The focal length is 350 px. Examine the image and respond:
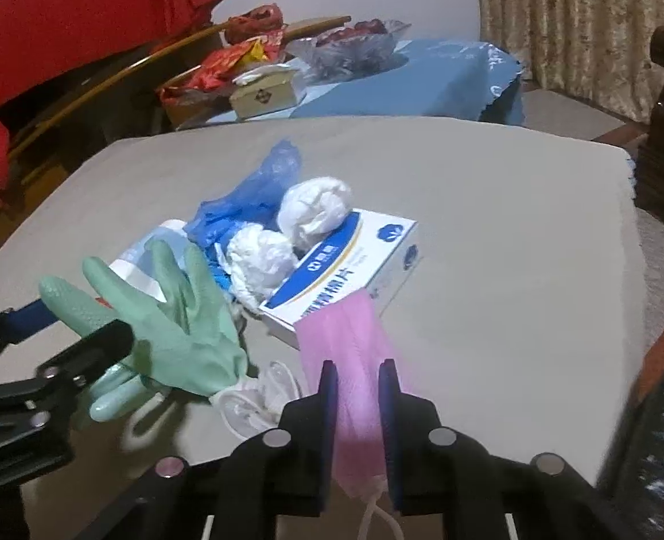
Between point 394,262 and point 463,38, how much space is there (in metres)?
2.456

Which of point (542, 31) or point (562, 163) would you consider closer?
point (562, 163)

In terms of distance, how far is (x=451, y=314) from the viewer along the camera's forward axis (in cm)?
20.4

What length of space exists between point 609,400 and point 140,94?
165.7cm

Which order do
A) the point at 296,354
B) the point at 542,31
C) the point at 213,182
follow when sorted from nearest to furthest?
the point at 296,354 < the point at 213,182 < the point at 542,31

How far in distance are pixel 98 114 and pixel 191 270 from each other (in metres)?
1.403

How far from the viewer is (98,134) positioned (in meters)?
1.155

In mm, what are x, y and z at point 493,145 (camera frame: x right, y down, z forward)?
(168, -134, 329)

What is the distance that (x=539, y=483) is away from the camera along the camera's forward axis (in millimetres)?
56

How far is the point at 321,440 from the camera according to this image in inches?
3.22

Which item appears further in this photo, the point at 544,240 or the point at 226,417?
the point at 544,240

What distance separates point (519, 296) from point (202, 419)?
0.701ft

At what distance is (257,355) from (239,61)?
66.8 cm

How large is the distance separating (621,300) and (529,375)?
0.300 ft

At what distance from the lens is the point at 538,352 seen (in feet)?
0.559

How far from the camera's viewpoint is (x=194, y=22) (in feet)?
3.260

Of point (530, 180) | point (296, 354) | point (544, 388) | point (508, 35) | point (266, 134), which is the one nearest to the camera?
point (544, 388)

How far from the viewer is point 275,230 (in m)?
0.236

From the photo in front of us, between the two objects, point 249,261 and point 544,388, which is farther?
point 249,261

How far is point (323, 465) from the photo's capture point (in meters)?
0.074

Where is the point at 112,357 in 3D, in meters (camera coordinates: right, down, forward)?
(-0.100, 0.038, 0.134)

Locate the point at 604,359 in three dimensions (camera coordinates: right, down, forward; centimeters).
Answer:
(15.4, 5.0, 15.2)

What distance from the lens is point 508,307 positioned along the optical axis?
196 millimetres
